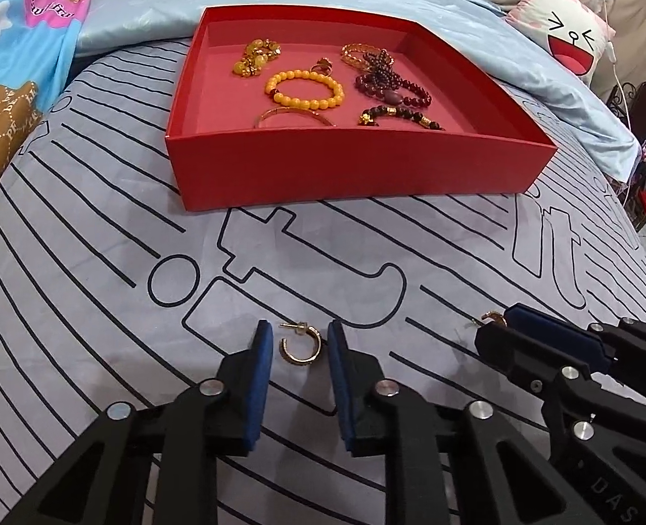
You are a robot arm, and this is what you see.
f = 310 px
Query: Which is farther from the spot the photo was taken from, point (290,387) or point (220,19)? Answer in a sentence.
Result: When point (290,387) and point (220,19) are compared by camera distance, the farther is point (220,19).
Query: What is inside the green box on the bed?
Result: The box is red, not green, and it holds bracelets and other jewelry.
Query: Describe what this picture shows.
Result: Black robotic grippers with blue tips reach toward small gold hoop earrings on a grey, black-lined bedspread, with an open red box of bracelets and other jewelry behind them.
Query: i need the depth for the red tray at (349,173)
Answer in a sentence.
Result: The distance from the camera to the red tray at (349,173) is 151mm.
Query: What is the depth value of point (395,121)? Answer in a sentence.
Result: Seen from the camera, point (395,121) lies at a depth of 222mm.
